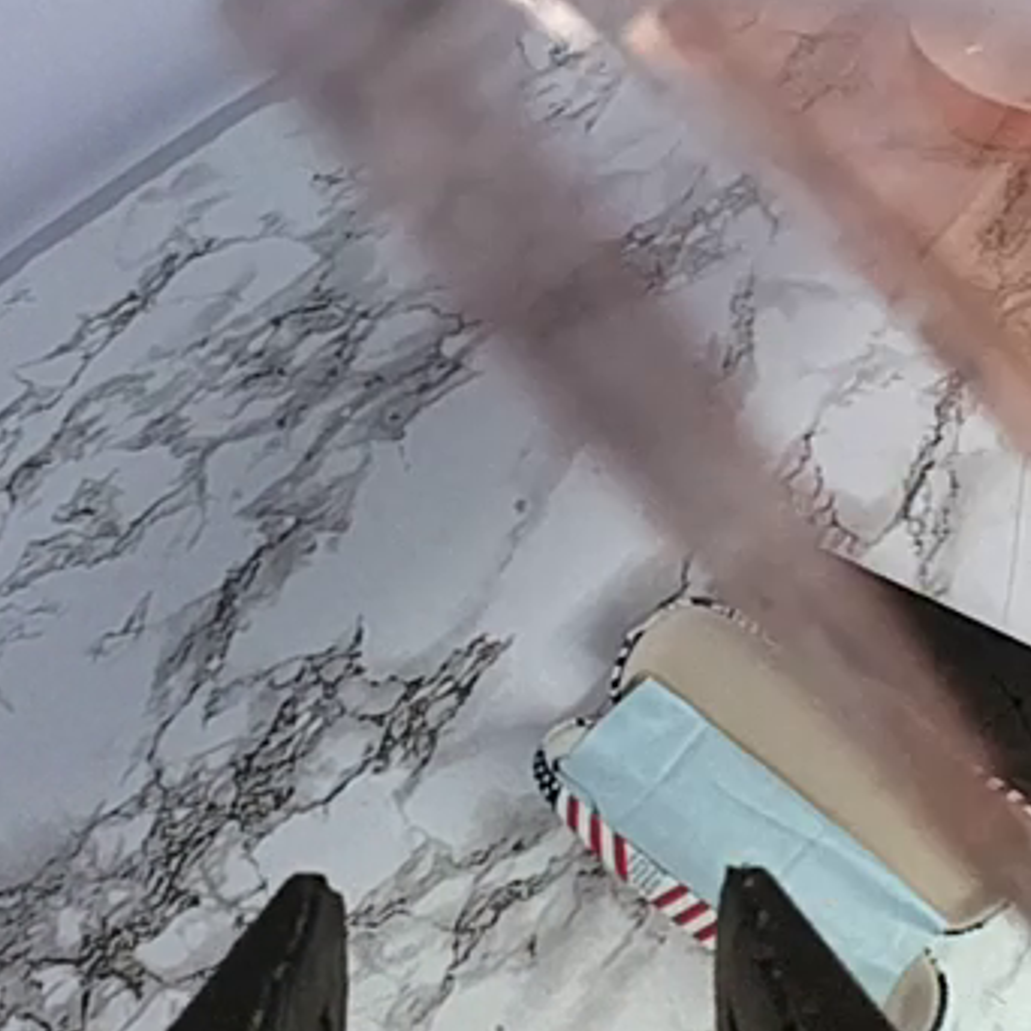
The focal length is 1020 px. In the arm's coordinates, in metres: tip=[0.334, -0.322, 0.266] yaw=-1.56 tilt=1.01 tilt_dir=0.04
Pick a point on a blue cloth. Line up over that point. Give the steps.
Blue cloth: pixel (670, 782)
Going straight down, the gripper lands at: (573, 964)
Gap right in the picture ~ 0.035 m
Gap up in the picture ~ 0.061 m
Picture right, in the arm's axes = (cos(yaw), sin(yaw)) = (cos(-1.56), sin(-1.56)) = (0.011, -1.000)
Picture up, in the arm's axes = (-sin(yaw), cos(yaw)) = (1.000, 0.011)
Move = gap right * picture right + gap up * picture up = 0.035 * (0.011, -1.000) + 0.061 * (1.000, 0.011) = (0.061, -0.034) m
New position = tip + move = (0.334, -0.322) + (0.061, -0.034) = (0.395, -0.356) m
Distance to move = sqrt(0.061**2 + (-0.034)**2) = 0.070 m
Lined up already (within 0.02 m)? 0.070 >= 0.02, so no
